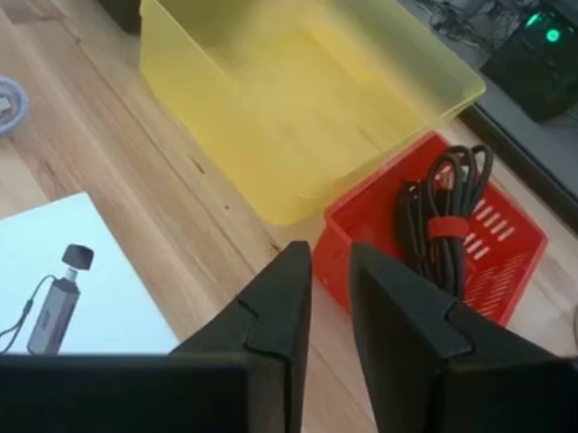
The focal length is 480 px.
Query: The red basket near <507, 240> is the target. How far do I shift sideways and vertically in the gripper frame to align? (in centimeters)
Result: right: 15.3 cm and down: 11.1 cm
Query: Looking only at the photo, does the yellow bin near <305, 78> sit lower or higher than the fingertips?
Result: higher
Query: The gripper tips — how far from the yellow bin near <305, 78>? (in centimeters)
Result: around 34.4 cm
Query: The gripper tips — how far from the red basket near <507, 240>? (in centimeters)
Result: around 28.6 cm
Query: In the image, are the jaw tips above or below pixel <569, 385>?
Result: above
